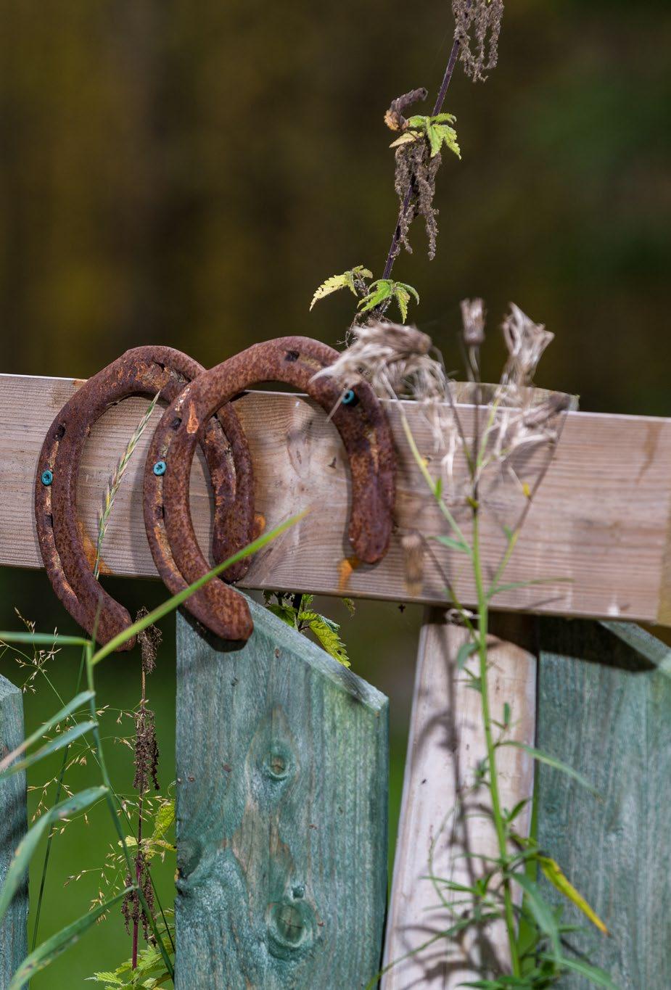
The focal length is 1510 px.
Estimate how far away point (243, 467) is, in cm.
79.3
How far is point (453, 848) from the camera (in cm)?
76.5
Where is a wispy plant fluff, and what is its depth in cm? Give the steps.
Pixel: (439, 396)
Opposite edges: (350, 347), (559, 420)
Apparent size = sqrt((559 - 350)^2 + (420 - 347)^2) = 221 px
Real size: about 10.6 cm
Distance = focal length * real size / apparent size = 1510 * 10.6 / 221 = 72.4 cm
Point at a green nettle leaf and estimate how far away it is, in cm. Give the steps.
Pixel: (431, 133)
Opposite edges: (406, 130), (456, 135)
Apparent size = sqrt((456 - 406)^2 + (135 - 130)^2) = 50 px
Real size: about 2.9 cm
Distance = focal length * real size / apparent size = 1510 * 2.9 / 50 = 87.6 cm
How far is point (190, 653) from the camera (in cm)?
82.2
